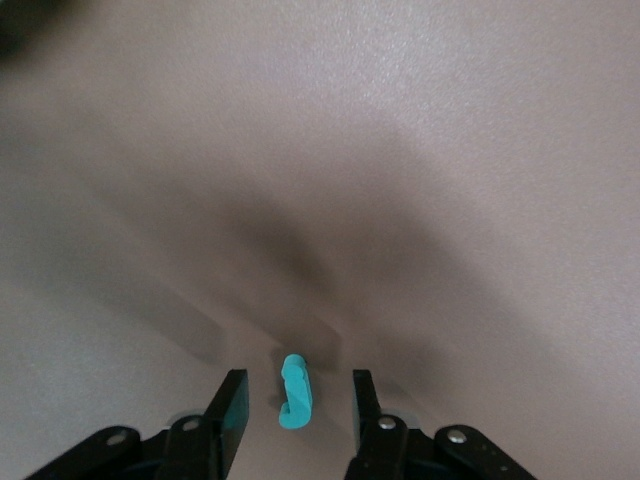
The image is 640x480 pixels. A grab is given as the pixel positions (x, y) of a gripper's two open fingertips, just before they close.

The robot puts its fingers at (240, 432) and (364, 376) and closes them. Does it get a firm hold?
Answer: Yes

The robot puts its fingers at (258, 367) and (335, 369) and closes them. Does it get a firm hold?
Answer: Yes

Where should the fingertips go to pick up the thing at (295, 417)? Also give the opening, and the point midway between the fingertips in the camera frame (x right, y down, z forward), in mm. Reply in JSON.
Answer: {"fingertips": [[284, 449], [313, 325]], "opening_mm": 68, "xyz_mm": [-11, 66, 172]}

